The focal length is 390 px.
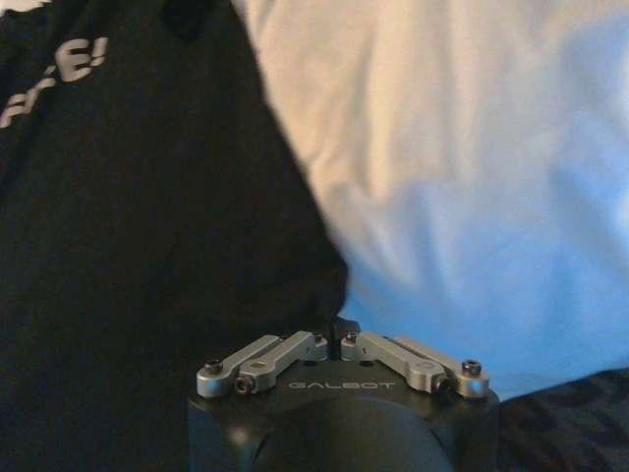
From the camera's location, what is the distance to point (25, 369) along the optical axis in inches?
11.80

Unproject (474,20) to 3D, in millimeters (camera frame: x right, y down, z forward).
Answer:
(99, -133, 232)

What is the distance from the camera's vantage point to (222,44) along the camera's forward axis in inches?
12.85

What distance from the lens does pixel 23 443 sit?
296 millimetres

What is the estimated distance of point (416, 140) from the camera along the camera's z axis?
0.781 ft

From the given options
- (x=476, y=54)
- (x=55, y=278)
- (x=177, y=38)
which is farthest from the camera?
(x=177, y=38)

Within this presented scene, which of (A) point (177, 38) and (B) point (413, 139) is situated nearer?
(B) point (413, 139)

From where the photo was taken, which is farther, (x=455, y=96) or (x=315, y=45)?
(x=315, y=45)

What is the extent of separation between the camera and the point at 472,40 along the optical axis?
231 millimetres

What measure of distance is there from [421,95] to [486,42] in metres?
0.047

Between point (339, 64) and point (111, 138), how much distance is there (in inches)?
8.58

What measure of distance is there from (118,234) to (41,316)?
0.091 m

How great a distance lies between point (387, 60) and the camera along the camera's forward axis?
0.247 meters

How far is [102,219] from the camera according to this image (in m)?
0.319

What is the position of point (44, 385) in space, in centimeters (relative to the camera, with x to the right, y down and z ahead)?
(-20.5, 11.3, 29.4)

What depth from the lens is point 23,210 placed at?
36.6 centimetres

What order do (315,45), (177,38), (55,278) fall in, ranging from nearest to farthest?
(315,45) → (55,278) → (177,38)

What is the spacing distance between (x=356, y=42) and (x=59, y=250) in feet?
0.957

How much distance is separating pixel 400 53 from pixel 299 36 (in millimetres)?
80

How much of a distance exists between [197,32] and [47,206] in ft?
0.695

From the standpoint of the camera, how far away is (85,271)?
0.306 m

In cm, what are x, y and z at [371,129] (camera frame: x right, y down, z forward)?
(3.9, -7.2, 25.0)

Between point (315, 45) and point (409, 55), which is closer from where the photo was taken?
point (409, 55)
